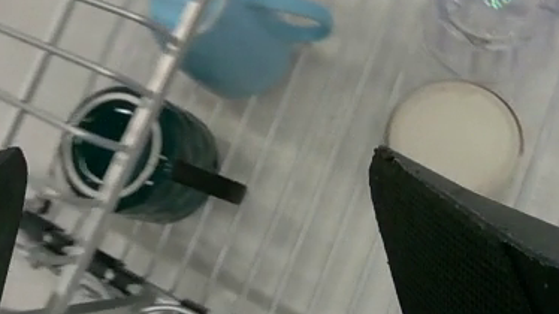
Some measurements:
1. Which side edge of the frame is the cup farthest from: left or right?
right
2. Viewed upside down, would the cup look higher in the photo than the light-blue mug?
yes
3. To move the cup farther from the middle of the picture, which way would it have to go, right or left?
left
